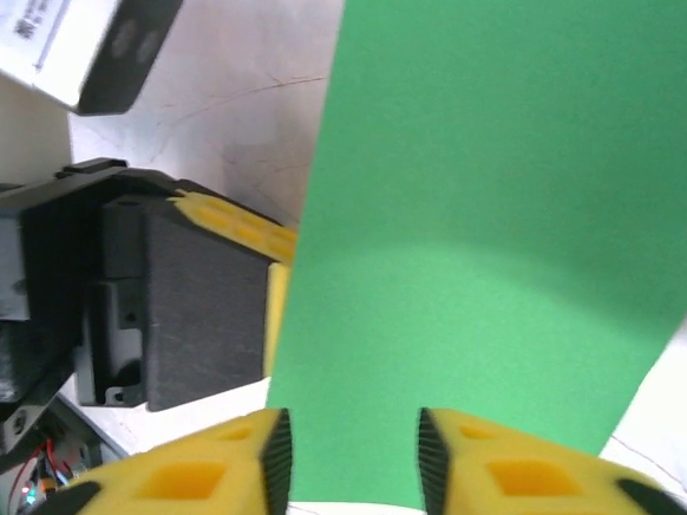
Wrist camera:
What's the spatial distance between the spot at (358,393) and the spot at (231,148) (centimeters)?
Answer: 10 centimeters.
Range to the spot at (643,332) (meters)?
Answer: 0.11 meters.
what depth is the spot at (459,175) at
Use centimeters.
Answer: 13 centimeters.
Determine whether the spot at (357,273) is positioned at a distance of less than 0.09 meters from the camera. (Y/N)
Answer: N.
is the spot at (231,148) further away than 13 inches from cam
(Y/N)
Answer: N.
